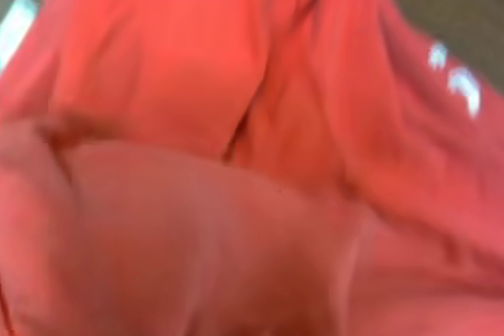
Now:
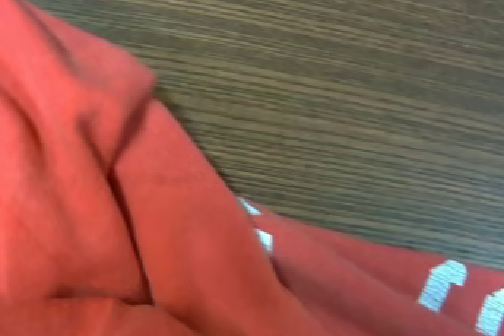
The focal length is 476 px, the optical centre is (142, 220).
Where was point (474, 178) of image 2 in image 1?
[461, 13]
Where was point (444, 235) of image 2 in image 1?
[437, 37]
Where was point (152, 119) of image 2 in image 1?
out of view
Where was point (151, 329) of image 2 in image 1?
[298, 16]
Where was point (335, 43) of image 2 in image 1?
out of view
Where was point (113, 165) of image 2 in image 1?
out of view
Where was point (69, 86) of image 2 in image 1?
out of view
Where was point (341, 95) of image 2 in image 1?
out of view
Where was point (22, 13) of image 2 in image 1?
out of view
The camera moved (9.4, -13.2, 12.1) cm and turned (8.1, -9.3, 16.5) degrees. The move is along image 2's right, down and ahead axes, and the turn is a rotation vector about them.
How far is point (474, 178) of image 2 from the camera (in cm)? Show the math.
Match in image 1: (461, 13)
Lens distortion: small
Corrected for the turn = (461, 13) rotated by (-8.1, 9.3, -16.5) degrees = (489, -26)
Parallax in y = -26 - 178 = -204 px
Pixels from centre = -26 - 220 = -246 px
Depth = (focal length * move down - pixels from centre * move ahead) / parallax = (476 * (-13.2) - (-246) * 12.1) / (-204) = (-6283.2 - (-2976.6)) / (-204) = -3306.6 / (-204) = 16.2 cm
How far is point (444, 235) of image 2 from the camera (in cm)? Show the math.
Match in image 1: (437, 37)
Lens distortion: small
Corrected for the turn = (437, 37) rotated by (-8.1, 9.3, -16.5) degrees = (472, 5)
Parallax in y = 5 - 235 = -230 px
Pixels from centre = 5 - 220 = -215 px
Depth = (focal length * move down - pixels from centre * move ahead) / parallax = (476 * (-13.2) - (-215) * 12.1) / (-230) = (-6283.2 - (-2601.5)) / (-230) = -3681.7 / (-230) = 16.0 cm
